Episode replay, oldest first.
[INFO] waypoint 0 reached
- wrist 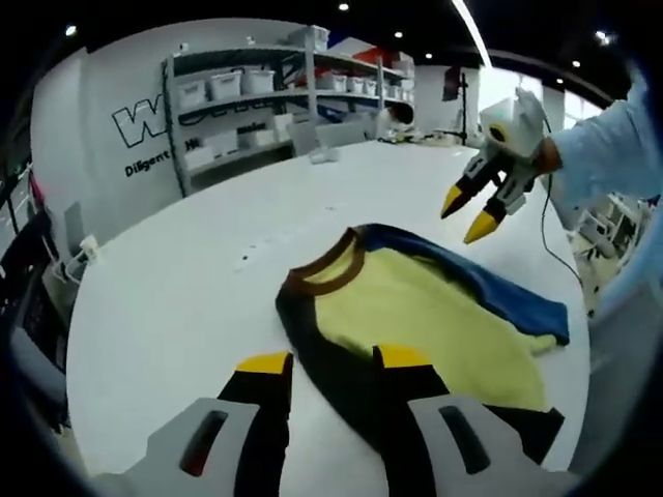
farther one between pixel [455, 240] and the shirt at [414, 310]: pixel [455, 240]
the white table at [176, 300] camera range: 27.6cm
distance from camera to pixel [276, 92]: 169.1cm
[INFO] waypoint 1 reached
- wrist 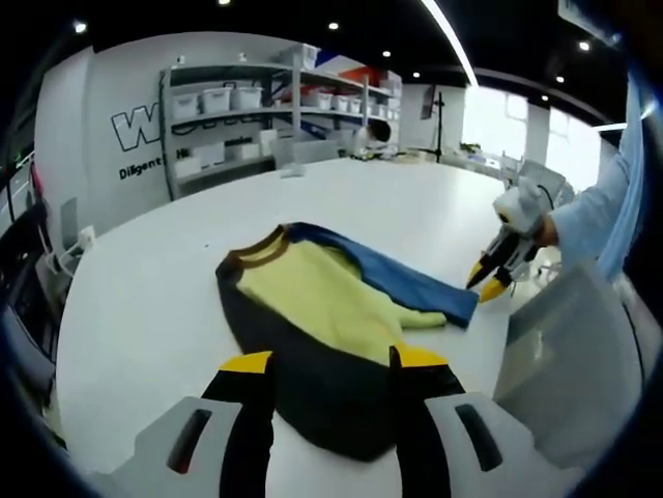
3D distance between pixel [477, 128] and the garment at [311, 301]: 583.0cm
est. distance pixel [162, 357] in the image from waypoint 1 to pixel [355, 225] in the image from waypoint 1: 48.5cm
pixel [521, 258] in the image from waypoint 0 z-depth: 30.9cm
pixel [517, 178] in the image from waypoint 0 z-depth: 18.4cm
